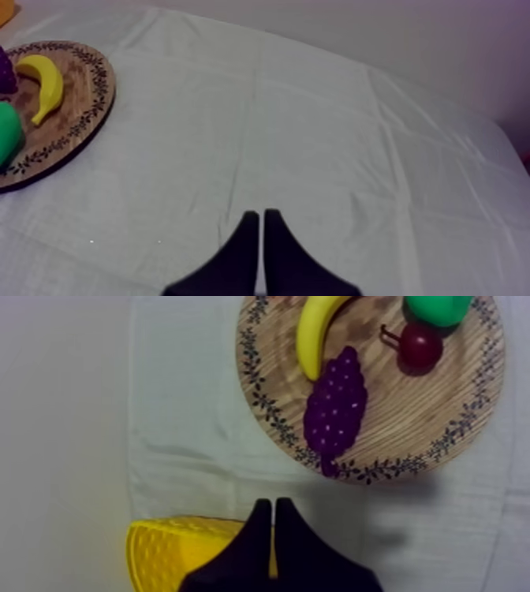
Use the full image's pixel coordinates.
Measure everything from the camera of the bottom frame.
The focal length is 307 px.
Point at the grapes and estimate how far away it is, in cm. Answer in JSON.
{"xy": [335, 410], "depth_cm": 29.2}
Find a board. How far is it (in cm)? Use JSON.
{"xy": [442, 399], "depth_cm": 29.5}
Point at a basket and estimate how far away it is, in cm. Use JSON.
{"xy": [169, 547], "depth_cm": 46.0}
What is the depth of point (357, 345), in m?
0.33
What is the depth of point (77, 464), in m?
0.43
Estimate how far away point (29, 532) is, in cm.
34.9
